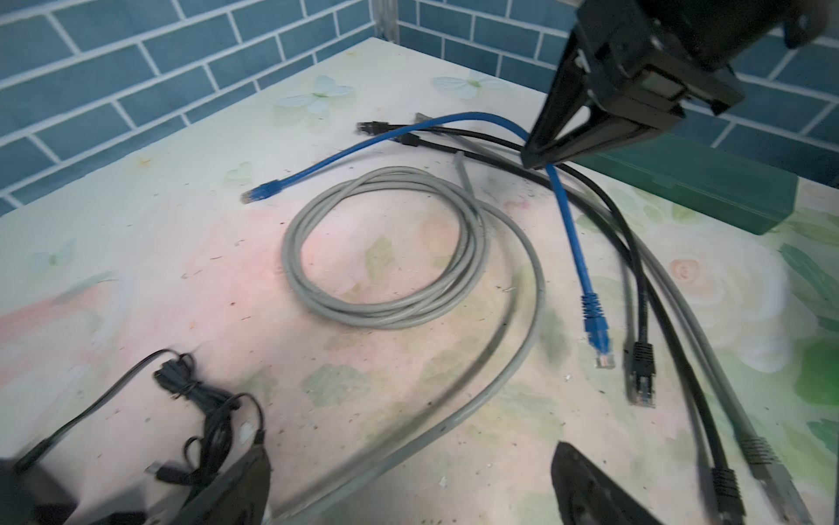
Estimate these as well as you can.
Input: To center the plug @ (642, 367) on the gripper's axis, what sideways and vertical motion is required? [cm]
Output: It's 17.1 centimeters to the right and 5.5 centimeters down in the gripper's frame.
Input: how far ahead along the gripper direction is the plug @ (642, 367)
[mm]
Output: Still 101 millimeters.
